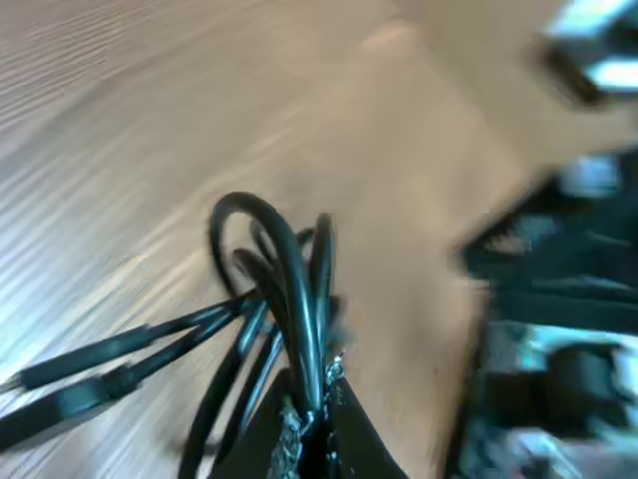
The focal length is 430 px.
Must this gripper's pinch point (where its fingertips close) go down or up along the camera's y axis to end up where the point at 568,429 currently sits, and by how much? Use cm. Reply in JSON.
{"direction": "down", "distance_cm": 13.7}

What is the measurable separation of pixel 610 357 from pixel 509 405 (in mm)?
104

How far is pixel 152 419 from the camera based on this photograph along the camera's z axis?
294mm

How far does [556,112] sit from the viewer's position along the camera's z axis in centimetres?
79.3

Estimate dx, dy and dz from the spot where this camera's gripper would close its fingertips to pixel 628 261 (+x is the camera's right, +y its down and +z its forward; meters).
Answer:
(0.098, -0.027, 0.039)

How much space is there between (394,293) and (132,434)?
30.8cm

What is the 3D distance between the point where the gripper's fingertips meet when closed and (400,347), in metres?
0.399

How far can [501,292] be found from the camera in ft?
0.479

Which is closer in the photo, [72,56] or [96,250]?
[96,250]

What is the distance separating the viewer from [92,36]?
374mm

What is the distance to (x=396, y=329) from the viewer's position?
0.481m

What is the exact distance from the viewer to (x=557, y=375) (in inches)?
15.66

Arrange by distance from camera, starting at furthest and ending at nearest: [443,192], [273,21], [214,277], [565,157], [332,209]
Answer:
[565,157]
[443,192]
[273,21]
[332,209]
[214,277]

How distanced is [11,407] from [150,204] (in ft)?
0.551

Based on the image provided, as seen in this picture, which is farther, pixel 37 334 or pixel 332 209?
pixel 332 209

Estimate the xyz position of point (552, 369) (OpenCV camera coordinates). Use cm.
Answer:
(22.1, 12.3, 40.5)

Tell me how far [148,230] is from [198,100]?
0.499 ft

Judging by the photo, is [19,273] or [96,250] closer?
[19,273]

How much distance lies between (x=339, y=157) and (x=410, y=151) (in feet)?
0.518

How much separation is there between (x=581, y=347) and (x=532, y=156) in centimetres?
56.3

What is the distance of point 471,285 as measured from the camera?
0.609 m

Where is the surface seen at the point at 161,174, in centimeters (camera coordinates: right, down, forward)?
(-13.4, -5.5, 36.7)

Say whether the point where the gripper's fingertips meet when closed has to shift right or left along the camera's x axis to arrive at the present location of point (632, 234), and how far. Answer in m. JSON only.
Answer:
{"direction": "right", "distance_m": 0.098}

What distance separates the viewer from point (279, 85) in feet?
1.662

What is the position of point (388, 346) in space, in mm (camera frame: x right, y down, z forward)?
(75, 115, 464)

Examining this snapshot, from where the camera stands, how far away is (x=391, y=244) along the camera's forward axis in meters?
0.530

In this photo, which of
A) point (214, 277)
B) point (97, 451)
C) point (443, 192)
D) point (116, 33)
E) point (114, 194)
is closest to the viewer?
point (97, 451)
